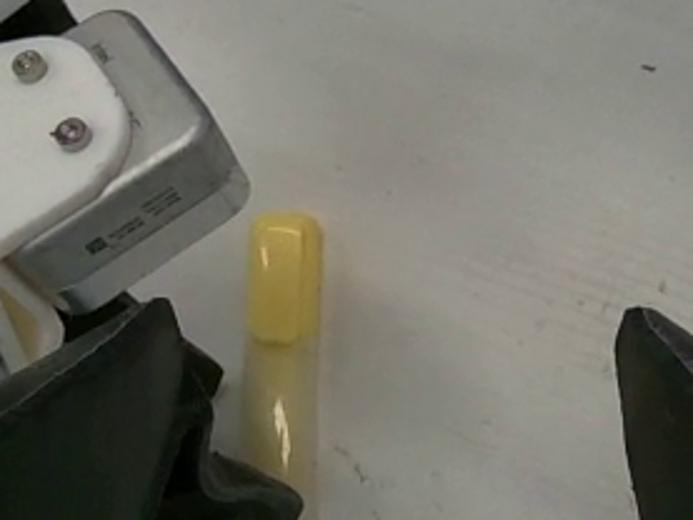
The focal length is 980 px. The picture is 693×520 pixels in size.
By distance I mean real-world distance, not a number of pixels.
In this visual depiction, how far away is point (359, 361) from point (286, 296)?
0.032 metres

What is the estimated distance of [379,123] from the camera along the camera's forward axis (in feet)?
1.124

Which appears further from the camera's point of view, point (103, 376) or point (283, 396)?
point (283, 396)

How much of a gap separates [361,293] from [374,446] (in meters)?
0.050

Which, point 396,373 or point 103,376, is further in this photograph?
point 396,373

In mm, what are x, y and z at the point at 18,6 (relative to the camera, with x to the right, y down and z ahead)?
(-59, -46, 182)

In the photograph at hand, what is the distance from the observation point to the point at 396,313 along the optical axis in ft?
1.067

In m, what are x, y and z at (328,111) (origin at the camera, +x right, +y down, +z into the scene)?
(-0.006, -0.053, 0.350)

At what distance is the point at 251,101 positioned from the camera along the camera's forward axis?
1.184 ft

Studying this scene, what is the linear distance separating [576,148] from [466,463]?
0.108m

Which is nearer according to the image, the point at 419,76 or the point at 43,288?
the point at 43,288

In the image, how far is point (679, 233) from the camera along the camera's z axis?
30.1 centimetres

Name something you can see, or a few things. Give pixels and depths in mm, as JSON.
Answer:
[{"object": "highlighter", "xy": [281, 321], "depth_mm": 321}]

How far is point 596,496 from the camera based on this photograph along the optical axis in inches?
11.50

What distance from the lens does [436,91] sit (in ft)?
1.110

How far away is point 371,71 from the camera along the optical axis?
13.71 inches

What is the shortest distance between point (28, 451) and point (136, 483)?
0.037 m

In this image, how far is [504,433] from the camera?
1.001ft
